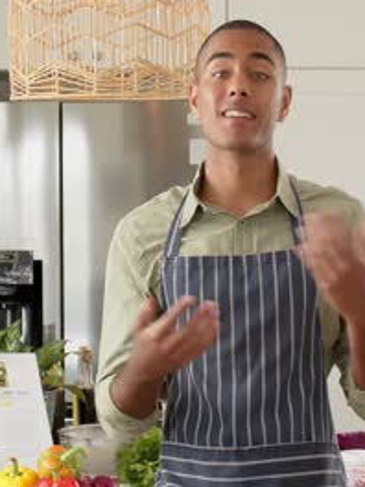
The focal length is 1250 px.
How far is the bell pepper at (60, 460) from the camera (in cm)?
212.9
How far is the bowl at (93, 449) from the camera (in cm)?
252.2
